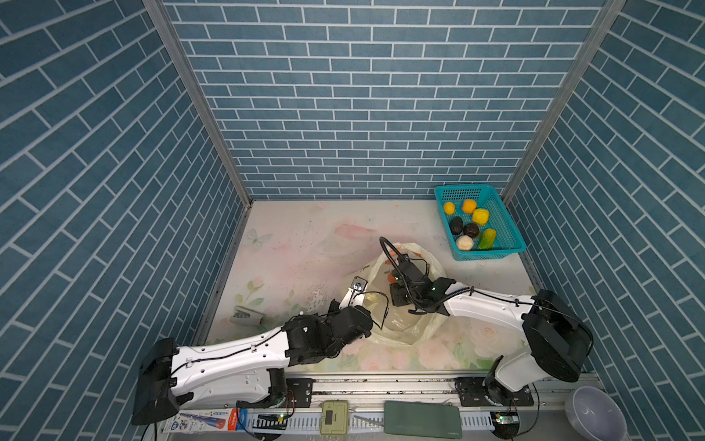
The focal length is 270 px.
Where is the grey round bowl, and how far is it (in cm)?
(593, 412), 71.7 cm
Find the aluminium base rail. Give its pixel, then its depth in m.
(365, 394), 0.768 m
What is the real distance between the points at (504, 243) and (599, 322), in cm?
37.1
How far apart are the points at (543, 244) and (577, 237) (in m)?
0.171
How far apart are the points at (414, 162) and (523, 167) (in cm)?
44.5
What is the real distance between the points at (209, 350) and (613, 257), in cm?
97.3
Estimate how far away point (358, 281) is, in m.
0.636
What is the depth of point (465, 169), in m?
1.149
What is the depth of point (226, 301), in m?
0.937
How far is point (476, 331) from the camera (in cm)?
87.1
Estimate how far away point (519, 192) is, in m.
1.180
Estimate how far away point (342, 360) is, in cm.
81.2
